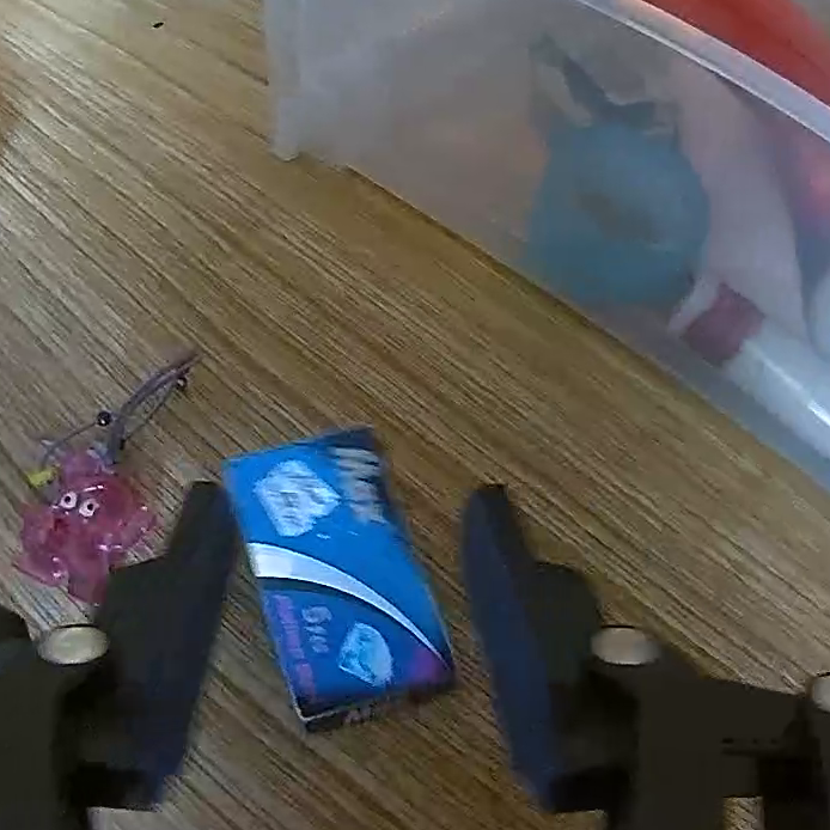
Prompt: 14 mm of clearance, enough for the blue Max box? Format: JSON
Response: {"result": false}

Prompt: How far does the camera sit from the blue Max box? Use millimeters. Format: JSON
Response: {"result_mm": 108}

